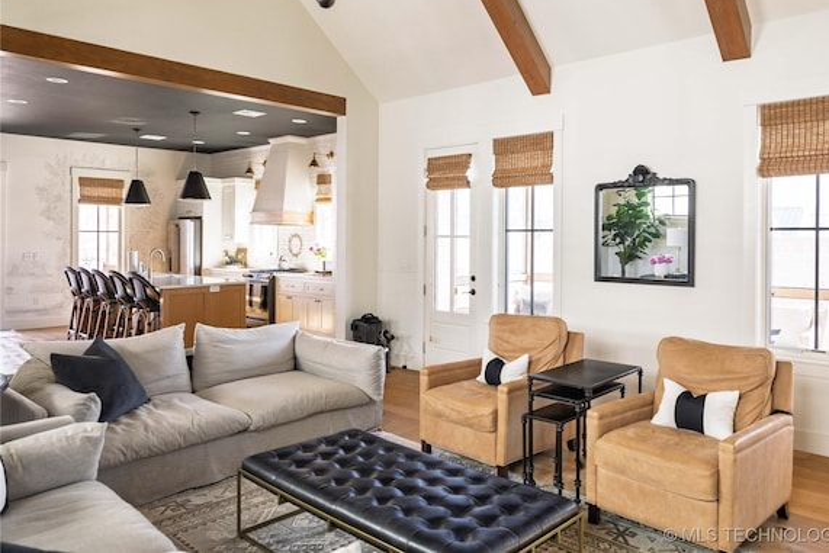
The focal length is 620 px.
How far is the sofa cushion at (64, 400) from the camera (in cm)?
303.5
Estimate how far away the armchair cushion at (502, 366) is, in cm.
412.1
